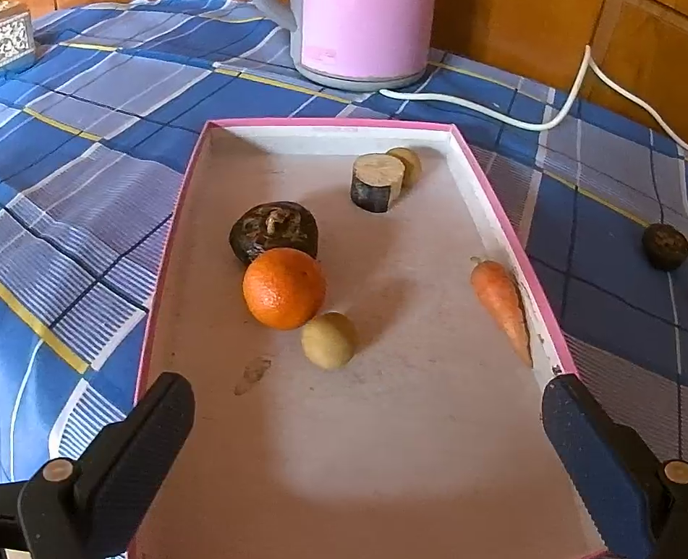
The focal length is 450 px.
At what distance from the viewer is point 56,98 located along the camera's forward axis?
38.5 cm

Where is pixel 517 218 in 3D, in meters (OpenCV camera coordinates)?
(0.122, -0.042, 0.294)

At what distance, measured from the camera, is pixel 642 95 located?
423mm

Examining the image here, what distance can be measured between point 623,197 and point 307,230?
0.289 metres

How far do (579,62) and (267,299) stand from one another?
486 millimetres

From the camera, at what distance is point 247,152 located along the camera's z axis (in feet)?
1.011

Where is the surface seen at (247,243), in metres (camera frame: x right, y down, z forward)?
(-0.051, -0.019, 0.229)

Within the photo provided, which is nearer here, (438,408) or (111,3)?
(438,408)

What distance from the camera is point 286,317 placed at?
197mm

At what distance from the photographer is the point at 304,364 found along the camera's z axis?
0.207 metres

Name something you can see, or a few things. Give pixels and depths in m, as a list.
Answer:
- orange [284, 288]: 0.194 m
- small tan fruit [328, 339]: 0.192 m
- cut wooden-looking stub [376, 181]: 0.268 m
- carrot [503, 305]: 0.219 m
- dark round fruit [273, 232]: 0.229 m
- pink-rimmed tray [511, 246]: 0.234 m

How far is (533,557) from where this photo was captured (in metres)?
0.148

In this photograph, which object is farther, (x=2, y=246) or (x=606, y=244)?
(x=606, y=244)

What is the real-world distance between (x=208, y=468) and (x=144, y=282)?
11.3 centimetres

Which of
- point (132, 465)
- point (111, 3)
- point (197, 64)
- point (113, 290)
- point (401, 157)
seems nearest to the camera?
point (132, 465)

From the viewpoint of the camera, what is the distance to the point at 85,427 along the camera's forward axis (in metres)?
0.178

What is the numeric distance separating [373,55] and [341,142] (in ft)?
0.412

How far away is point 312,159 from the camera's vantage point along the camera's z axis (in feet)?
1.026
